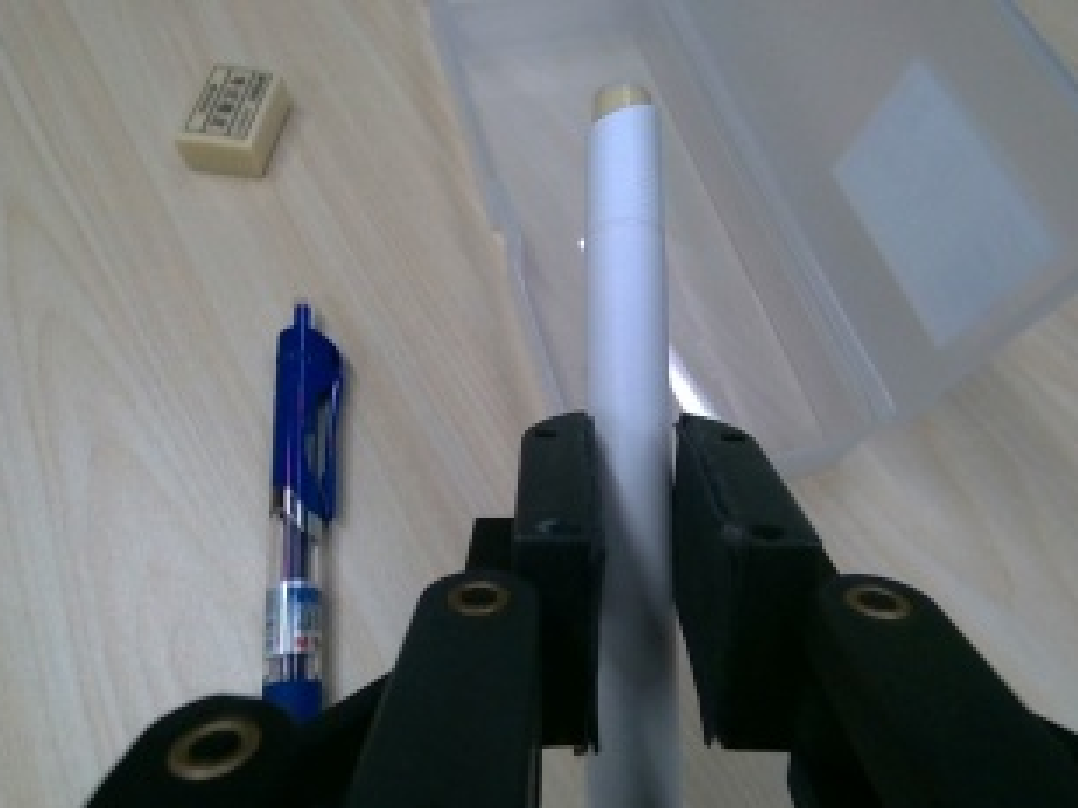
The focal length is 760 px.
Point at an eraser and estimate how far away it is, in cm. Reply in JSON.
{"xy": [232, 124], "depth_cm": 21.6}
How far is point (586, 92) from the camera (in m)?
0.249
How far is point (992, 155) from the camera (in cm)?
14.8
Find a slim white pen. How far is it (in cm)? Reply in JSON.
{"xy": [624, 673], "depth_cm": 8.6}
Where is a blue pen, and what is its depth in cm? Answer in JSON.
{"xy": [306, 397], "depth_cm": 18.1}
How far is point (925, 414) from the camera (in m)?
0.202
